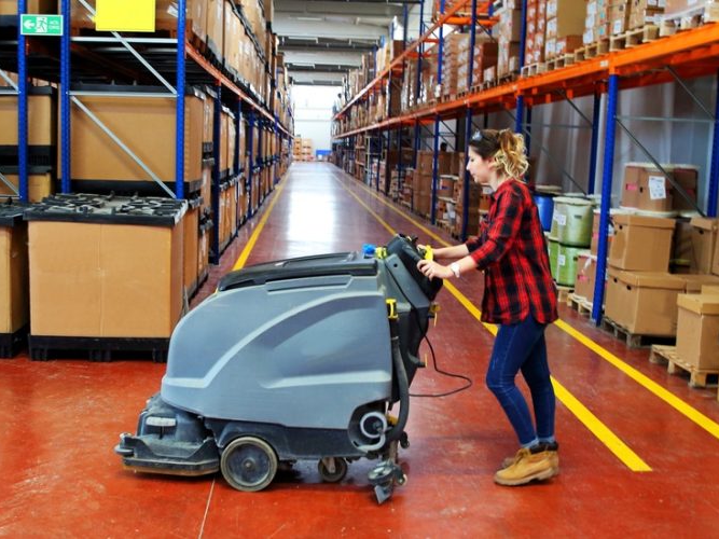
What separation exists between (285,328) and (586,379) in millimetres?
3149

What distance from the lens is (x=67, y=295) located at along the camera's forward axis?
5.68 metres

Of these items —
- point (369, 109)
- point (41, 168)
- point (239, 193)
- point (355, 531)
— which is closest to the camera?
point (355, 531)

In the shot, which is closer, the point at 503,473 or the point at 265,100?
the point at 503,473

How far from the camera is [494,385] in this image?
3.92 m

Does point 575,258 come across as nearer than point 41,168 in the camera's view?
No

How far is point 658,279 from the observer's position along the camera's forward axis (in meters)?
6.83

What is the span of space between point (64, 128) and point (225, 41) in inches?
139

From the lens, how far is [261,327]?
358 cm

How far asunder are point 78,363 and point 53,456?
1.74 metres

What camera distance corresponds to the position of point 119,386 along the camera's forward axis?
529cm

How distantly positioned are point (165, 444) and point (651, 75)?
7155 millimetres

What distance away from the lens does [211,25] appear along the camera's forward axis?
851cm

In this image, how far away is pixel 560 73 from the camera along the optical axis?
28.7ft

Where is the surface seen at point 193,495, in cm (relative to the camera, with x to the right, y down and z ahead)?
(-74, 101, 373)

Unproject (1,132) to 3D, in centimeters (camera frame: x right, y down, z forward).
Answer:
(-302, -116, 697)

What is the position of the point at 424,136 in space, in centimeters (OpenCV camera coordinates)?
(180, -371, 2337)

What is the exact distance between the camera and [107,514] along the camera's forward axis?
349 centimetres

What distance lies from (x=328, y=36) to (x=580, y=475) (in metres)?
32.0

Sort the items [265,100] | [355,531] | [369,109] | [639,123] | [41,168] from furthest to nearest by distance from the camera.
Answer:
1. [369,109]
2. [265,100]
3. [639,123]
4. [41,168]
5. [355,531]

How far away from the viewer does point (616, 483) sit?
413 centimetres

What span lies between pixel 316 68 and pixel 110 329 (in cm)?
4851

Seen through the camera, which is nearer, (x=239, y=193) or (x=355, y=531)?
(x=355, y=531)
